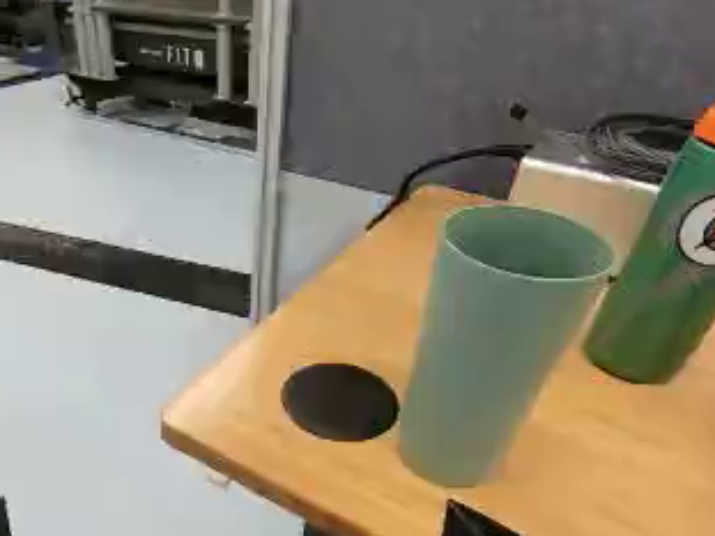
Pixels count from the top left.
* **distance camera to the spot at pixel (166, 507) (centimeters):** 102.5
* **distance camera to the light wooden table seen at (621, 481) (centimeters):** 40.4
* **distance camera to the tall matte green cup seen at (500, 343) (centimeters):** 31.1
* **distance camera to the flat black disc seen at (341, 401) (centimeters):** 43.1
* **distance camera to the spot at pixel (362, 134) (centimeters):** 94.2
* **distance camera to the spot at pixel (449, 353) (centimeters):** 32.7
